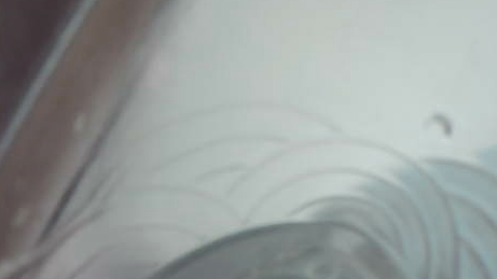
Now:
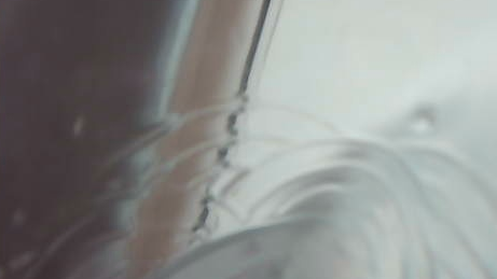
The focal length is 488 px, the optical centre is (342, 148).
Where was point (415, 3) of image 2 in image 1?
[339, 26]
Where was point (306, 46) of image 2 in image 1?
[222, 40]
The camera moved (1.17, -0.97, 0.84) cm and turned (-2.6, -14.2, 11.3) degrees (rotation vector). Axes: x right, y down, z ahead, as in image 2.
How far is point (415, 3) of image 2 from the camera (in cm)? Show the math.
In image 1: (339, 26)
Lens distortion: small
With the camera's turn undone = (339, 26) rotated by (2.6, 14.2, -11.3) degrees = (435, -10)
Disparity in x = 435 - 415 = 20 px
Pixels from centre = 435 - 342 = 93 px
Depth = (focal length * move right - pixels from centre * move ahead) / disparity = (488 * 1.17 - 93 * 0.84) / 20 = (570.96 - 78.12) / 20 = 492.84 / 20 = 24.6 cm
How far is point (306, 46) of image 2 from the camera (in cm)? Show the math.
In image 1: (222, 40)
Lens distortion: small
With the camera's turn undone = (222, 40) rotated by (2.6, 14.2, -11.3) degrees = (324, 34)
Disparity in x = 324 - 306 = 18 px
Pixels from centre = 324 - 342 = -18 px
Depth = (focal length * move right - pixels from centre * move ahead) / disparity = (488 * 1.17 - (-18) * 0.84) / 18 = (570.96 - (-15.12)) / 18 = 586.08 / 18 = 32.6 cm
